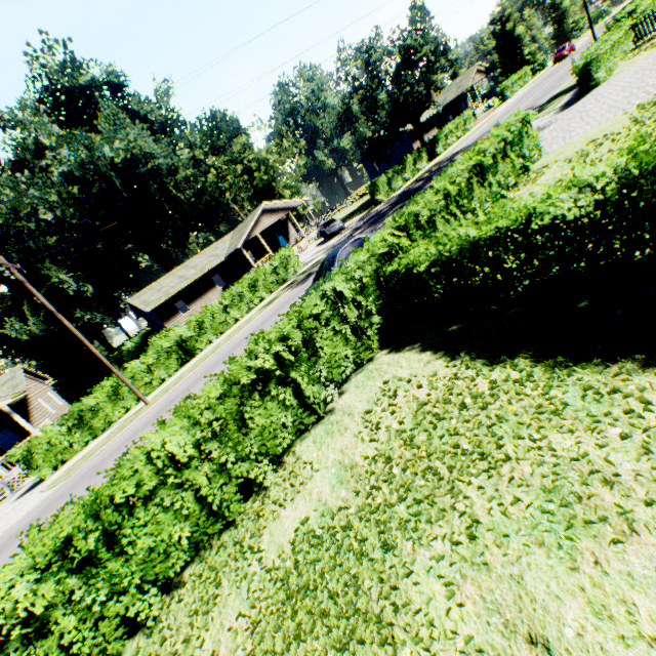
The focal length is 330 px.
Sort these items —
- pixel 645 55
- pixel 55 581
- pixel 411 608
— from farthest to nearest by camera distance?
1. pixel 645 55
2. pixel 55 581
3. pixel 411 608

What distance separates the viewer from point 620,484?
2.98m

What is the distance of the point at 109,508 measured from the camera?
4.66 metres

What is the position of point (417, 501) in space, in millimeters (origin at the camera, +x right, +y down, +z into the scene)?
(1100, 2131, 4023)

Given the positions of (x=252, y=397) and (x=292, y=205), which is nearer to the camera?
(x=252, y=397)

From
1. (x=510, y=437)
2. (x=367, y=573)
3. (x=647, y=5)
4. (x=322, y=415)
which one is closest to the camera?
(x=367, y=573)

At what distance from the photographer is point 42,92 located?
4341 cm

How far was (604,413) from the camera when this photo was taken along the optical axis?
3539 mm

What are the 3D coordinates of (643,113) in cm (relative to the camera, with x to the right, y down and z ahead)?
(875, -596, 911)

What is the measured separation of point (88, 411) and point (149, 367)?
3764 mm

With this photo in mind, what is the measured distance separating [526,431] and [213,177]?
56.9m

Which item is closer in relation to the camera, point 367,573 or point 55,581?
point 367,573

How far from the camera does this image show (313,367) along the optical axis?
6617mm

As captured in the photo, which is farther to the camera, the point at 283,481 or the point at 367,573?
the point at 283,481

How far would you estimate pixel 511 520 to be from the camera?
329 cm

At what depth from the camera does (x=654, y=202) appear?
4.02 meters

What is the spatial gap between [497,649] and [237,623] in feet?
10.3

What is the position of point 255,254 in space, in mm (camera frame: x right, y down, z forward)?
(-8895, -9021, 40375)

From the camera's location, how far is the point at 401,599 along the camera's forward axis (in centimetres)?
321

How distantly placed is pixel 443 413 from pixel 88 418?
20.5 m

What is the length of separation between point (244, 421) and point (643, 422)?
212 inches

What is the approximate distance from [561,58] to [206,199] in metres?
56.2

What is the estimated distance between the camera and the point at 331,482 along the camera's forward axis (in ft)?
17.0
